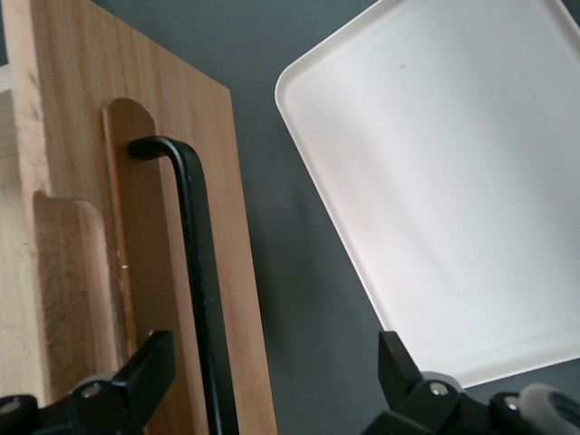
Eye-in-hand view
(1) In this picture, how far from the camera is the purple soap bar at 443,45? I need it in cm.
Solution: This image doesn't seem to have a purple soap bar in it.
(2) What's the distance to the handle bar at 200,272 from the camera position? I need it in cm.
Solution: I'd estimate 13.8 cm.
